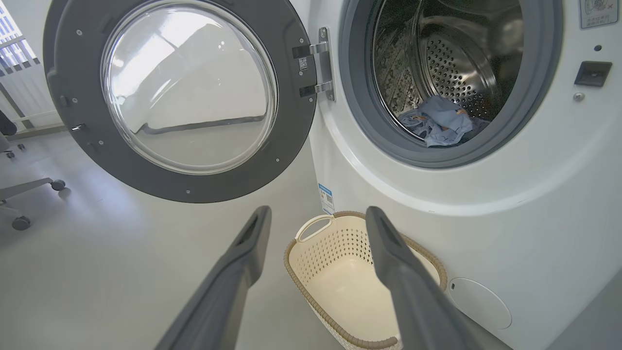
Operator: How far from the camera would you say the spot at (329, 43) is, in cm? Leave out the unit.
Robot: 45.3
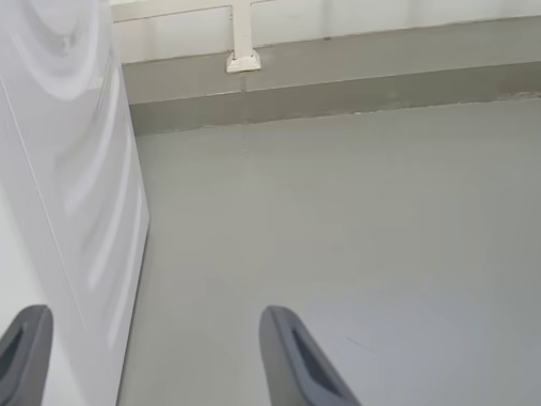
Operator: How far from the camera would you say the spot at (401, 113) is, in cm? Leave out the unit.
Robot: 112.7
